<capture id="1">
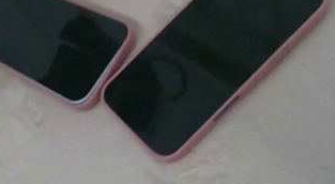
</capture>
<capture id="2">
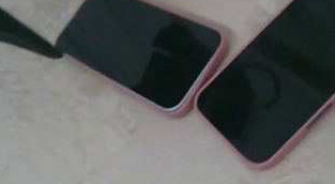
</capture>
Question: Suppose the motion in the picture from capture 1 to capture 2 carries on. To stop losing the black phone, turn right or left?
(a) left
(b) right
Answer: b

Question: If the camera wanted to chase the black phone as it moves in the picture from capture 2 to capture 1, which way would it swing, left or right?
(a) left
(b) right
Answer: a

